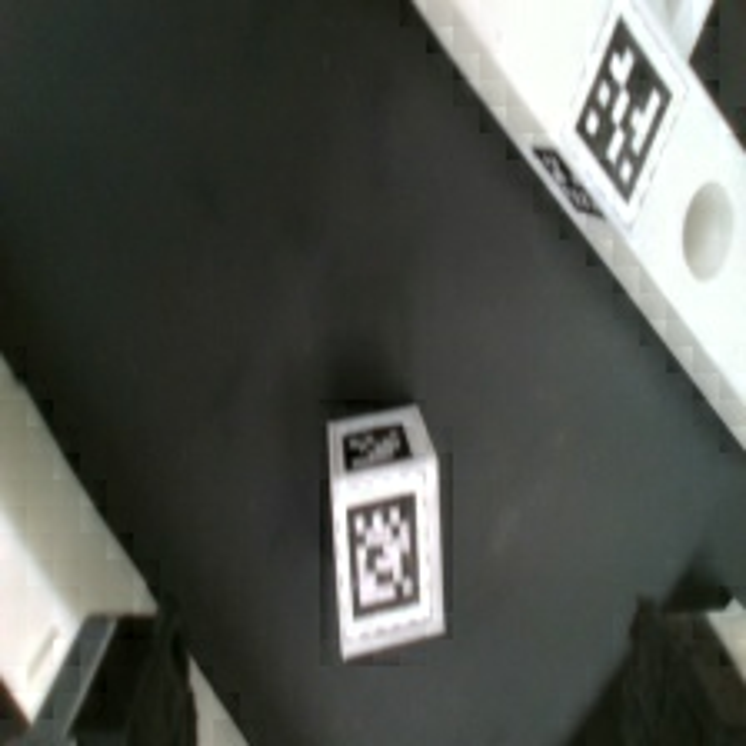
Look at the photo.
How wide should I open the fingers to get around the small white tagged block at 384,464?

Approximately 1.1 inches

